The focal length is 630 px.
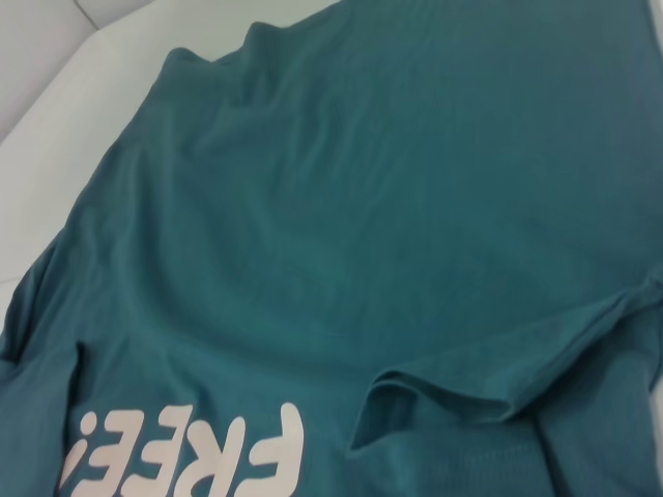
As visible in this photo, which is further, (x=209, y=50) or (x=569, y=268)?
(x=209, y=50)

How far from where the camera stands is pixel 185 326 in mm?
392

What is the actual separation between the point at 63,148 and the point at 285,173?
0.419 meters

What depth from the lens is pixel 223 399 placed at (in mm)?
335

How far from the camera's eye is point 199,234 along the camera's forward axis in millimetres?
460

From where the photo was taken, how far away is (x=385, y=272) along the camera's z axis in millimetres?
338

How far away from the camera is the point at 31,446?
1.270ft

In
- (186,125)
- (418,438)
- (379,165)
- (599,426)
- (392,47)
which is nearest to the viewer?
(599,426)

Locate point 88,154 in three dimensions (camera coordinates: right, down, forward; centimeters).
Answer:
(-27.5, -10.7, 70.0)

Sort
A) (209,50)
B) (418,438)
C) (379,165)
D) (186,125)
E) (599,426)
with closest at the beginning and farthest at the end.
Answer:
(599,426) < (418,438) < (379,165) < (186,125) < (209,50)

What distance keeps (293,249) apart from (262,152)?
13.0cm

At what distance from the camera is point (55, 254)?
0.540 m

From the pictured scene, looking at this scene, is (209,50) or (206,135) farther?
(209,50)

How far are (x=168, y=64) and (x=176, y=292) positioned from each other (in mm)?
356

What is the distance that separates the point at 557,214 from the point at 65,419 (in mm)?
312

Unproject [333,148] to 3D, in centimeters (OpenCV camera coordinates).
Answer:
(-0.3, -7.4, 44.9)

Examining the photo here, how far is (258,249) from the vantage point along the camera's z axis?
1.357 feet

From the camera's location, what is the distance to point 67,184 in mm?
671

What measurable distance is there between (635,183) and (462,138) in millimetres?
114

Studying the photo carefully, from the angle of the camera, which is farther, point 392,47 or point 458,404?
point 392,47

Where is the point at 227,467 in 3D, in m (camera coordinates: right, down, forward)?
(-0.053, 0.104, 0.304)

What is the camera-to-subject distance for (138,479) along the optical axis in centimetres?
32.8

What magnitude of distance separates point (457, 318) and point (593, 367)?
66 millimetres
